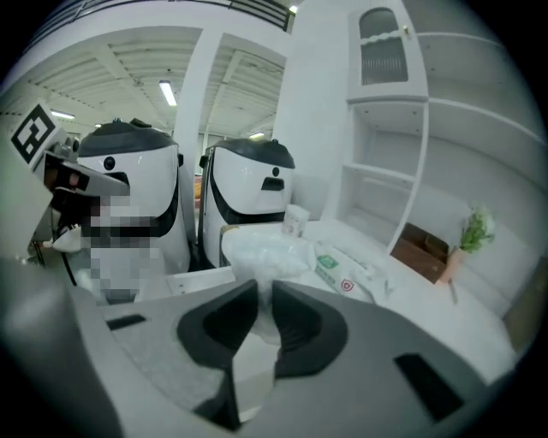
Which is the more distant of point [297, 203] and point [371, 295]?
point [297, 203]

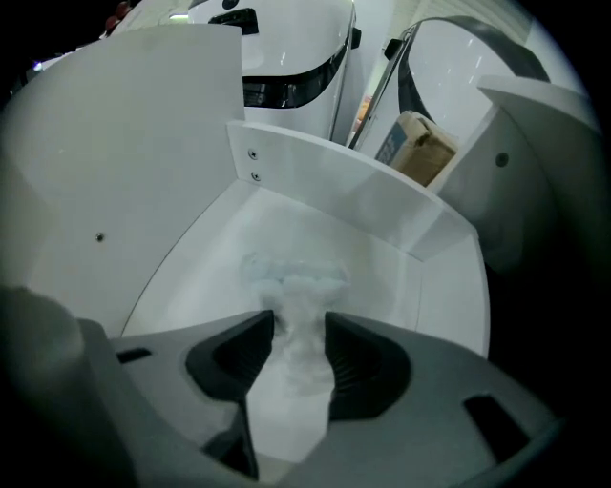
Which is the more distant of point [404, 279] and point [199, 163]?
point [404, 279]

